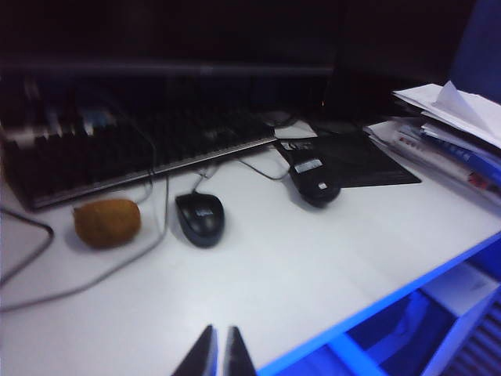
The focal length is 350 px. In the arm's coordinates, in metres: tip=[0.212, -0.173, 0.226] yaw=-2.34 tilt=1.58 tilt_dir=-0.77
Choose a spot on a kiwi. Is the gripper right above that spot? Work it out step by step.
Kiwi: at (106, 223)
Going straight down, the gripper lands: below the picture
Offset right in the picture ≈ -0.146 m
Offset up in the picture ≈ 0.263 m
Picture right, in the arm's axes = (cos(yaw), sin(yaw)) = (cos(-2.34), sin(-2.34)) = (-0.696, -0.718)
Picture up, in the arm's axes = (-sin(yaw), cos(yaw)) = (0.718, -0.696)
Move = offset right · picture right + offset up · picture up = -0.146 · (-0.696, -0.718) + 0.263 · (0.718, -0.696) = (0.290, -0.078) m
Target = tip + move = (0.212, -0.173) + (0.290, -0.078) = (0.502, -0.251) m
Length of the move = √(0.290² + (-0.078)²) = 0.300 m
Lined up (within 0.02 m)? 0.300 ≥ 0.02, so no
